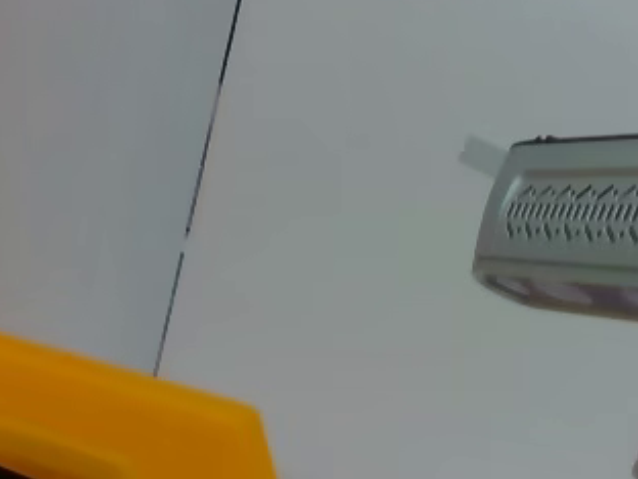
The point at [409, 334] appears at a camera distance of 84 centimeters.
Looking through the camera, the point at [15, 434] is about 44 centimeters away.
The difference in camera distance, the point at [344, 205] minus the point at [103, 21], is 12 centimeters.
